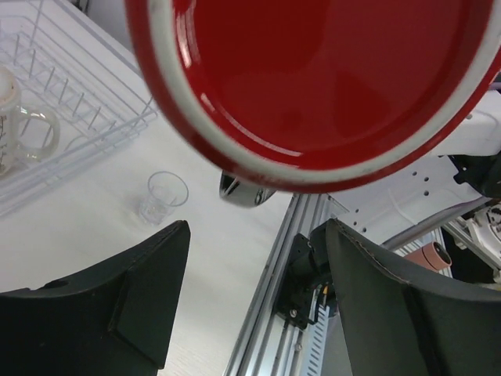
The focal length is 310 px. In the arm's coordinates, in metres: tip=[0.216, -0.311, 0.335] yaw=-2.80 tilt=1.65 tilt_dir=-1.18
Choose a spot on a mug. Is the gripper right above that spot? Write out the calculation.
Mug: at (14, 113)
Spot straight below the gripper: below the image
Offset right in the image ≈ -0.192 m
Offset up in the image ≈ 0.184 m
Image right, in the arm's axes = (cos(yaw), sin(yaw)) = (cos(-2.80), sin(-2.80)) = (-0.942, -0.335)
Image up, in the arm's axes = (-sin(yaw), cos(yaw)) = (0.335, -0.942)
Move = offset right × image right + offset up × image up = -0.192 × (-0.942, -0.335) + 0.184 × (0.335, -0.942) = (0.243, -0.109) m
New position = tip + move = (0.216, -0.311) + (0.243, -0.109) = (0.459, -0.420) m
Distance to move = √(0.243² + (-0.109)²) = 0.266 m
Lined up (within 0.02 m)? 0.266 ≥ 0.02, so no
